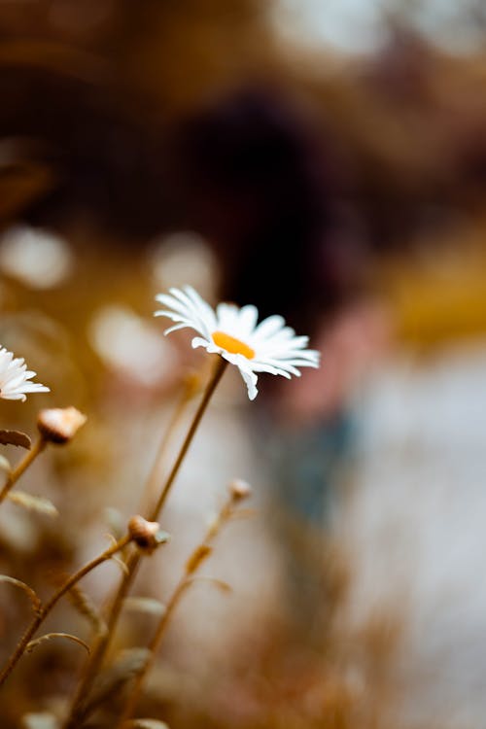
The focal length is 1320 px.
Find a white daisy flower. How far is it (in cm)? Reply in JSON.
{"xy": [239, 336], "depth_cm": 35.5}
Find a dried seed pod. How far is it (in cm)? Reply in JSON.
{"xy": [59, 424], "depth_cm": 31.3}
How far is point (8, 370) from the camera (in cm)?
31.2
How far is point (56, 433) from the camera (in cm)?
31.2
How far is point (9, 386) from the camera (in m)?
0.310
